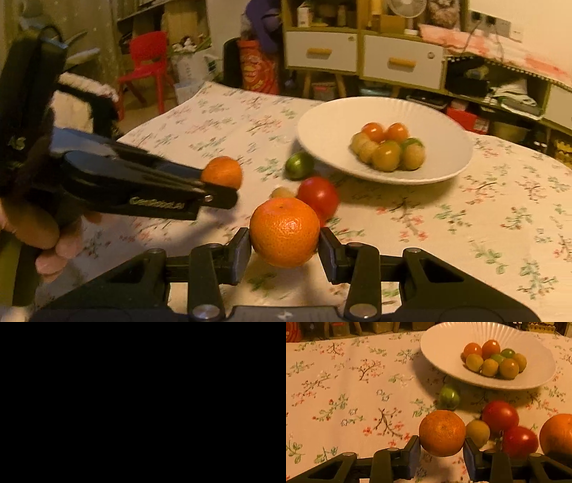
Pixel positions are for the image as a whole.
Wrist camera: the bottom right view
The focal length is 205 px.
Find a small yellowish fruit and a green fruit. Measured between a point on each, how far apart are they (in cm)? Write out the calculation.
Small yellowish fruit: at (478, 433), depth ≈ 19.8 cm
Green fruit: at (449, 396), depth ≈ 23.5 cm
Difference across the image ≈ 4.5 cm
Depth difference = 23.5 - 19.8 = 3.7 cm
Total distance = √(difference across the image² + depth difference²) = √(4.5² + 3.7²) = 5.8 cm
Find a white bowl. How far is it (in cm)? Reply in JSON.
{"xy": [444, 344], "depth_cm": 32.6}
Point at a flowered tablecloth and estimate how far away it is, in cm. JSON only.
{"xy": [318, 396], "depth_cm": 23.9}
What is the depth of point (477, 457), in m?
0.11
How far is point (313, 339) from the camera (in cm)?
108.4
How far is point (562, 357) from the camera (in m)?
0.38
